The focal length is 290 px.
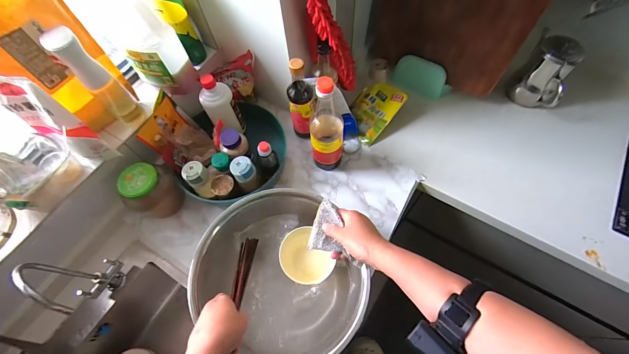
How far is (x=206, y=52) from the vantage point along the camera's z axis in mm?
754

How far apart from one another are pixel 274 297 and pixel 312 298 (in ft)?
0.26

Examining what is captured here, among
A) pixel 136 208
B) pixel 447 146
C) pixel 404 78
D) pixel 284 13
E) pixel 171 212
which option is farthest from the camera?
pixel 447 146

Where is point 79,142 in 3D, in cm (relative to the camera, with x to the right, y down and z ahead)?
(-46.4, -6.9, 57.5)

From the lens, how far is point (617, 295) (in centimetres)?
70.9

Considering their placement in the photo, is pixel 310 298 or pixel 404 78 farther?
pixel 404 78

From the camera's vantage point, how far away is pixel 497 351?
317mm

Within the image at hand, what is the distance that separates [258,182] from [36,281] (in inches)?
18.74

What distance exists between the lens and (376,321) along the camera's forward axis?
124.7cm

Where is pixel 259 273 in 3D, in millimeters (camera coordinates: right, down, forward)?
(-120, 209, 634)

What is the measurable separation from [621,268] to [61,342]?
4.296ft

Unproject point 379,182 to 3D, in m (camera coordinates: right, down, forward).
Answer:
(0.167, 0.015, 0.748)

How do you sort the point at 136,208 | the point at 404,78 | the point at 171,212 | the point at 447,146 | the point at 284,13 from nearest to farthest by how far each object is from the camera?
the point at 284,13 → the point at 136,208 → the point at 171,212 → the point at 404,78 → the point at 447,146

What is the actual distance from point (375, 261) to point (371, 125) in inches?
17.98

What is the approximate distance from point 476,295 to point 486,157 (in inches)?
29.95

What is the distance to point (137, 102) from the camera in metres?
0.66

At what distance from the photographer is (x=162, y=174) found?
681 millimetres

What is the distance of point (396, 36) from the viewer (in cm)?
80.9

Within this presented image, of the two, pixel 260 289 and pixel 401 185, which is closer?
pixel 260 289

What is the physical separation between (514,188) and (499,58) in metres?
0.43

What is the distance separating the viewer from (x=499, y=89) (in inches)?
33.80

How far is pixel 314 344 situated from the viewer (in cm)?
55.8

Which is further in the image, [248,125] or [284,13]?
[248,125]
